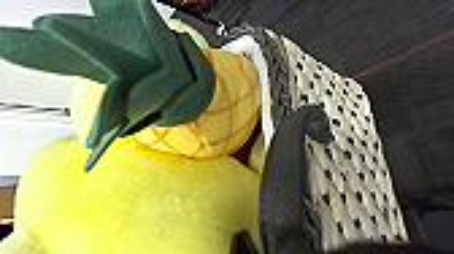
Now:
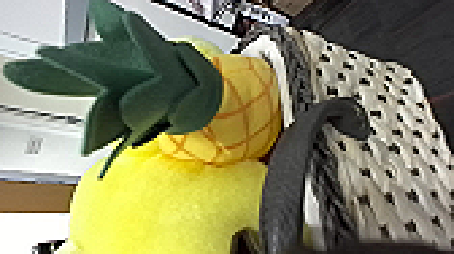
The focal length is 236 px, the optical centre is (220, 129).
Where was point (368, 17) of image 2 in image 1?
out of view
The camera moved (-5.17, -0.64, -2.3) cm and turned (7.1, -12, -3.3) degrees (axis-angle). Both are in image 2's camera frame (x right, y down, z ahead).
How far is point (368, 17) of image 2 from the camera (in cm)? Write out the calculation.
Same point in image 1: out of view, so can't triangulate
Depth ~ 101.7 cm
